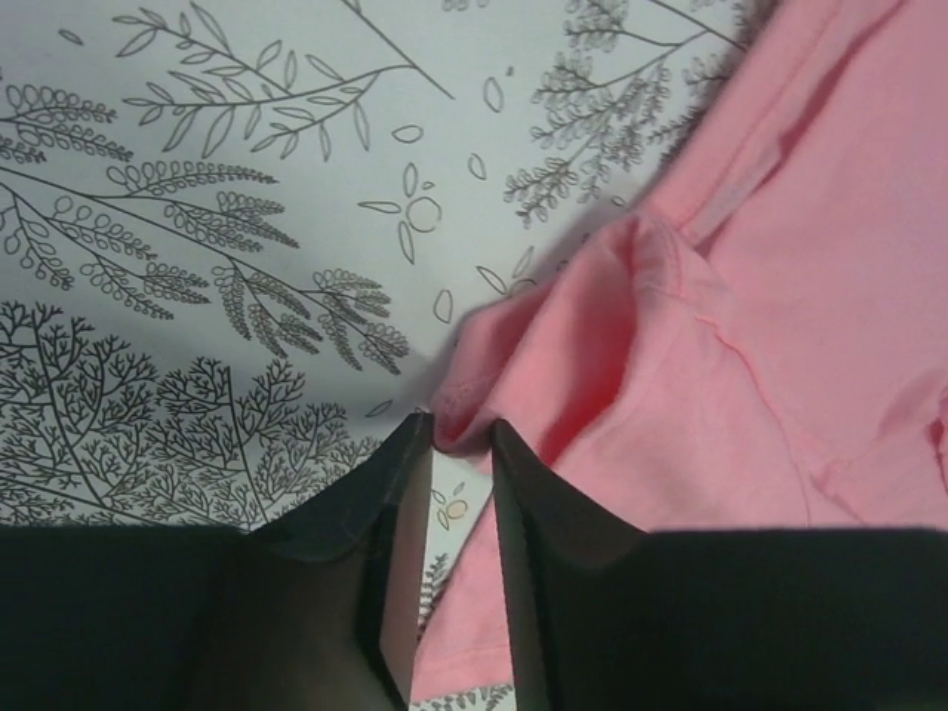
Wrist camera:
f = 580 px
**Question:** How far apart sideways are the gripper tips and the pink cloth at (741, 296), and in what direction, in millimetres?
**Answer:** right: 87 millimetres

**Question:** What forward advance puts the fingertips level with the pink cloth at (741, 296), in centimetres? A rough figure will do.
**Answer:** approx. 5 centimetres

